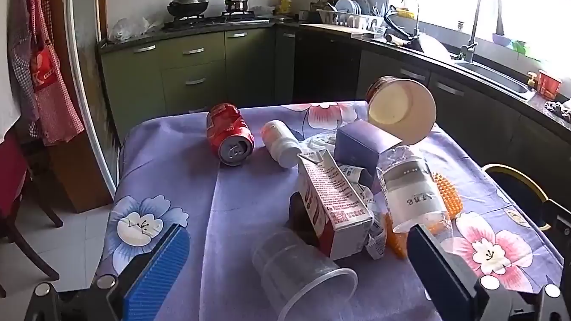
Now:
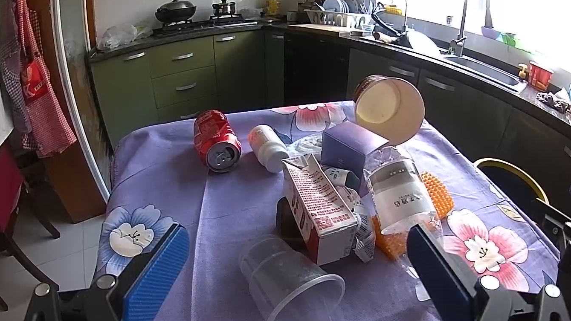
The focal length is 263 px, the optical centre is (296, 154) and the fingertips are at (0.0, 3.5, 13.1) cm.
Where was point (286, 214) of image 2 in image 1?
[299, 209]
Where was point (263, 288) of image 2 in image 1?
[275, 281]
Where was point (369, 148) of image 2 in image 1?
[383, 146]
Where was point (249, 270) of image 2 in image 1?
[261, 263]
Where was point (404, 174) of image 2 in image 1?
[417, 173]
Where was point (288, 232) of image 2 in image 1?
[300, 226]
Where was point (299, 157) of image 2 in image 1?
[315, 153]
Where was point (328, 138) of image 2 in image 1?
[342, 136]
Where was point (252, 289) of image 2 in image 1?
[264, 281]
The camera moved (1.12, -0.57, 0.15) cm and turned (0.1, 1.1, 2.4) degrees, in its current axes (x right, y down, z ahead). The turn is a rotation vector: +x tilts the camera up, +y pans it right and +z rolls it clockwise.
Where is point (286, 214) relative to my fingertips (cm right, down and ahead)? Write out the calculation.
Match in image 1: (299, 209)
Lens distortion: small
Corrected for the turn = (299, 209) rotated by (-0.1, -1.1, -2.4) degrees = (296, 209)
Shift in x = 296 − 286 = 10 px
Pixels from centre = 296 − 296 = 0 px
Depth = (focal length × move right − pixels from centre × move ahead) / shift = (263 × 1.12 − 0 × 0.15) / 10 = (294.56 − 0) / 10 = 294.56 / 10 = 29.5 cm
Right of the camera ≈ -1.2 cm
Down from the camera ≈ 6.9 cm
From the fingertips = (right, down, depth) − fingertips = (-1.2, 6.9, 29.5) − (0.0, 3.5, 13.1) = (-1.2, 3.4, 16.4) cm
Between the fingers? no
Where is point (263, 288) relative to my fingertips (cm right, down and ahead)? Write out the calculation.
Match in image 1: (275, 281)
Lens distortion: too large to triangulate
Depth by eye ≈ 18.8 cm
Right of the camera ≈ -2.7 cm
Down from the camera ≈ 10.6 cm
From the fingertips = (right, down, depth) − fingertips = (-2.7, 10.6, 18.8) − (0.0, 3.5, 13.1) = (-2.7, 7.1, 5.7) cm
Between the fingers? no
